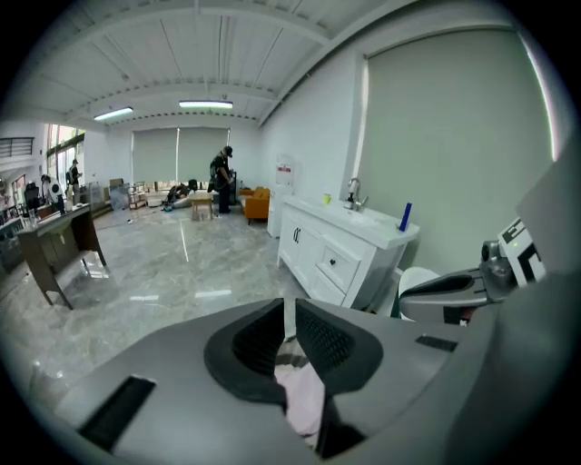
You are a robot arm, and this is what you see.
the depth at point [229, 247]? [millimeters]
1830mm
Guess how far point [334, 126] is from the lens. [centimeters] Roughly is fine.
125cm
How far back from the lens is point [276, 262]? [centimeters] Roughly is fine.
164cm
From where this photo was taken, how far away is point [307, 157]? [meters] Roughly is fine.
1.79m
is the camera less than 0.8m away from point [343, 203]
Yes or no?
no
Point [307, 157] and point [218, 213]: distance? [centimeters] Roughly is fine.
259cm
